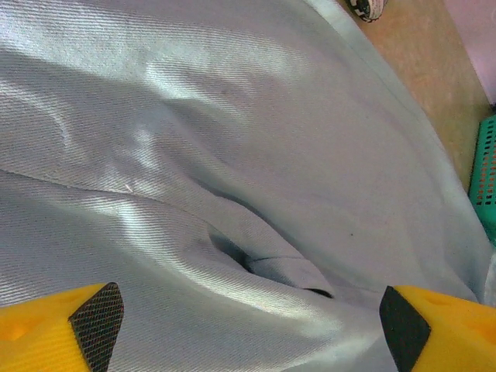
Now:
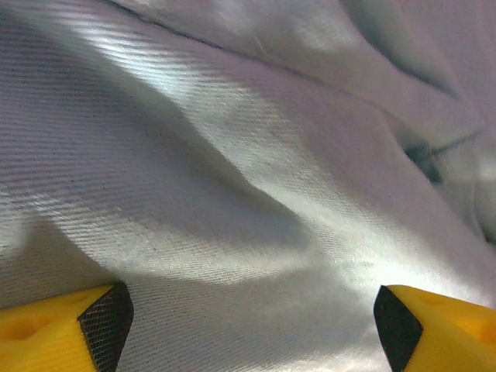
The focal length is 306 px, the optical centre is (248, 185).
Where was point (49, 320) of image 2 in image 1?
on the gripper
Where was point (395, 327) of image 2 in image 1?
on the gripper
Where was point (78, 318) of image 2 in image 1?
on the gripper
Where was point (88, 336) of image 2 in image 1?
on the gripper
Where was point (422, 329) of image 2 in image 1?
on the gripper
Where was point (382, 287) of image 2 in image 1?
on the gripper
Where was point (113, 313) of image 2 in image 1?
on the gripper
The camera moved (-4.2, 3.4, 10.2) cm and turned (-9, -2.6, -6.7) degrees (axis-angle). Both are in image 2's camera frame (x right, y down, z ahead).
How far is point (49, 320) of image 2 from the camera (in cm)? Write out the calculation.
Same point in image 1: it moves with the camera, so can't triangulate
Estimated depth ≈ 6.9 cm
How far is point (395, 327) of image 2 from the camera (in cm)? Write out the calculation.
Same point in image 1: it moves with the camera, so can't triangulate
Estimated depth ≈ 8.2 cm
